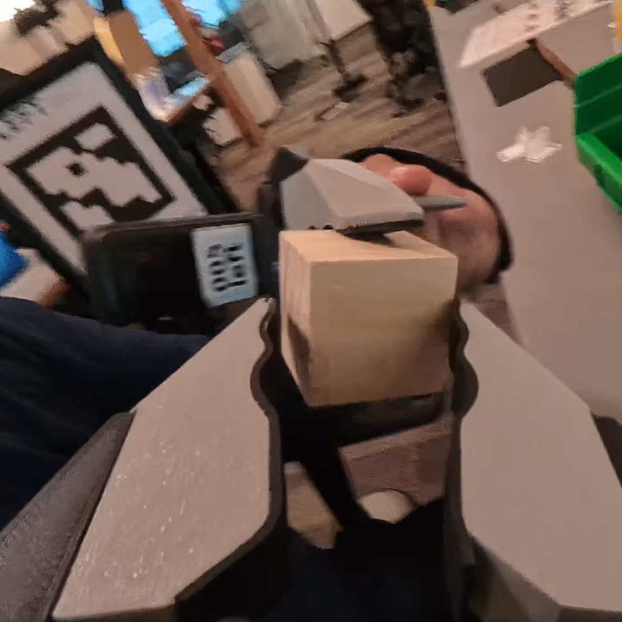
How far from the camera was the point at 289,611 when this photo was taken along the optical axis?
1.112 feet

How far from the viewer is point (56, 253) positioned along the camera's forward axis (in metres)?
0.754

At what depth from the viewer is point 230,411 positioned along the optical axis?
94 mm

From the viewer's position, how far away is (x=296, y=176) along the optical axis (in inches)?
7.85

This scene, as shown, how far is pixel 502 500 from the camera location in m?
0.072

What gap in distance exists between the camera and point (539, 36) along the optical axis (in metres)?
0.973

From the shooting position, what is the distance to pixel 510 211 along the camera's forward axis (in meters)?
0.540

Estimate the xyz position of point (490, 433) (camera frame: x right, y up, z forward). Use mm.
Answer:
(31, -21, 84)

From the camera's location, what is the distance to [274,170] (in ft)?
0.757

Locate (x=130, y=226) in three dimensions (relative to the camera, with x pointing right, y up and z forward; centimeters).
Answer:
(-8.0, 3.7, 25.2)

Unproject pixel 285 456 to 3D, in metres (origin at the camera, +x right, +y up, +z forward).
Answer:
(-0.024, -0.154, 0.540)

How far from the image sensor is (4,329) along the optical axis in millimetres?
385
